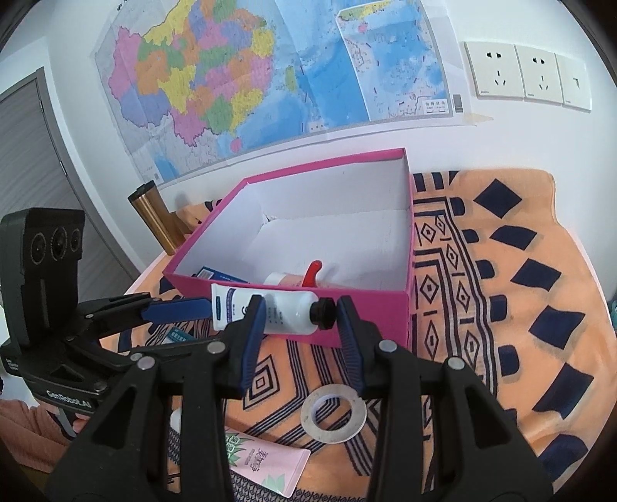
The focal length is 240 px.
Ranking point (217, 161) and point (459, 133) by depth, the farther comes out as point (217, 161).
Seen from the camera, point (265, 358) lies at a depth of 250 mm.
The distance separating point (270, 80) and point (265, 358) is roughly 417 mm.
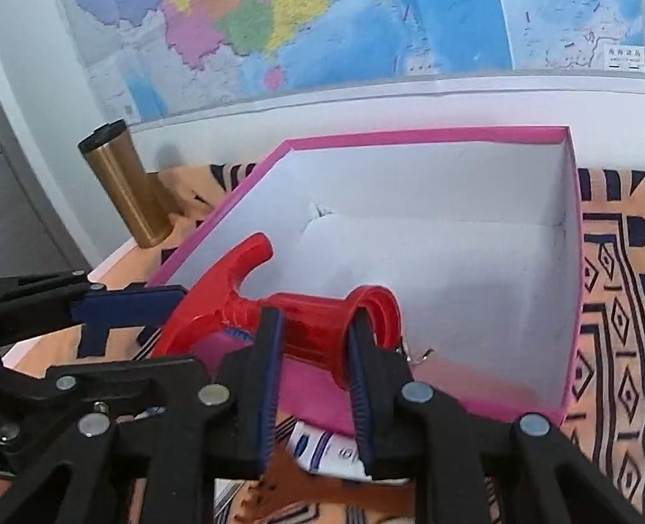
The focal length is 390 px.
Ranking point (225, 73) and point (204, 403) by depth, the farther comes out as point (225, 73).
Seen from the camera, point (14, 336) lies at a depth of 139 mm.
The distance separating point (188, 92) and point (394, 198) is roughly 358 mm.
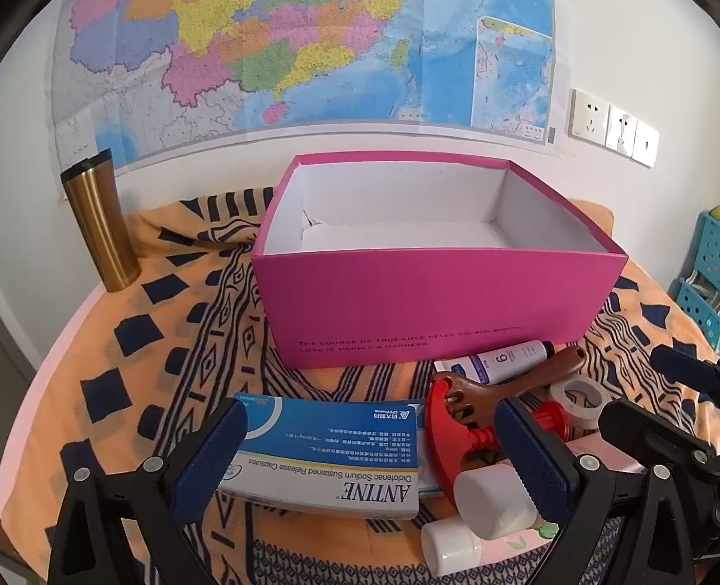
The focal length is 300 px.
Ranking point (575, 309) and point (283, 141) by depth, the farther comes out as point (283, 141).
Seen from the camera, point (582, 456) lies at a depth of 59 mm.
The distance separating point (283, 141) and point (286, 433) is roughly 379 mm.
